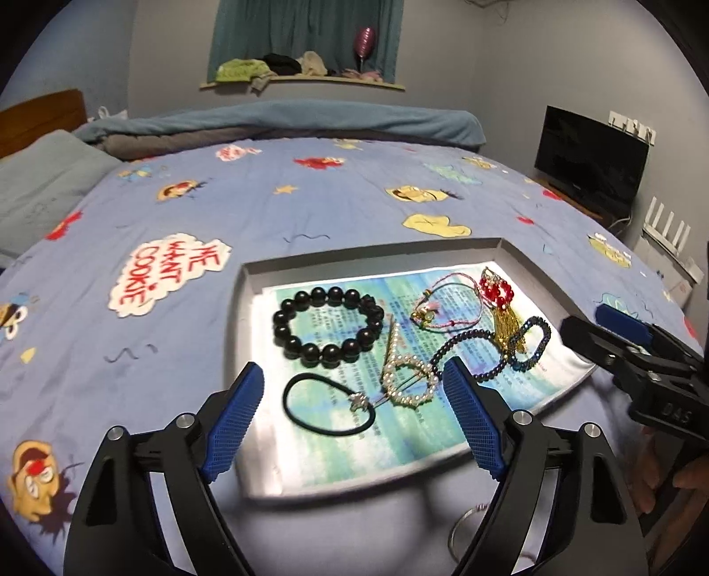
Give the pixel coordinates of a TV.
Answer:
[590,155]

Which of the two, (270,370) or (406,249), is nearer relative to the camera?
(270,370)

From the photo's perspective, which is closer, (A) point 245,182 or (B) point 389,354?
(B) point 389,354

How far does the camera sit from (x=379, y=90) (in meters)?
1.772

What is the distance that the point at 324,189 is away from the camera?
47.0 cm

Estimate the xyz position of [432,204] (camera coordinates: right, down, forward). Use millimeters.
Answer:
(137, -154, 449)

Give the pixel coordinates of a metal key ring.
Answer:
(461, 527)

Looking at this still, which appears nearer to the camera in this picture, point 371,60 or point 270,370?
point 270,370

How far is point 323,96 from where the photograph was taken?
1.724 meters

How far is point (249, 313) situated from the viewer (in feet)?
0.724

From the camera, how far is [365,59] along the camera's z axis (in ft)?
6.289

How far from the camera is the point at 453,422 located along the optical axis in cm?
15.9

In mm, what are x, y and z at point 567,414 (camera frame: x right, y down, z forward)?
(171, 98, 153)

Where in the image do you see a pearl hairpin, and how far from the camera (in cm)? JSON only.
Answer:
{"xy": [401, 392], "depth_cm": 17.7}

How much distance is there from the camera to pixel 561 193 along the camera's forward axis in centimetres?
111.6

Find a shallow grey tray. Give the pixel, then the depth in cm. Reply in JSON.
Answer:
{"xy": [246, 310], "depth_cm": 21.6}

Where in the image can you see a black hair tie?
(294, 410)

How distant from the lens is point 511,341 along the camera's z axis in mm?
211

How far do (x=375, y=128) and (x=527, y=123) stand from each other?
1.321m

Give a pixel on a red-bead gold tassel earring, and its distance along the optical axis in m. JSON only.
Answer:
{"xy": [499, 293], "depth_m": 0.260}

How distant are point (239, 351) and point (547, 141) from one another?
1845 millimetres

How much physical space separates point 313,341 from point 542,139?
1.816 meters

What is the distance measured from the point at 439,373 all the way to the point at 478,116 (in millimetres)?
2502
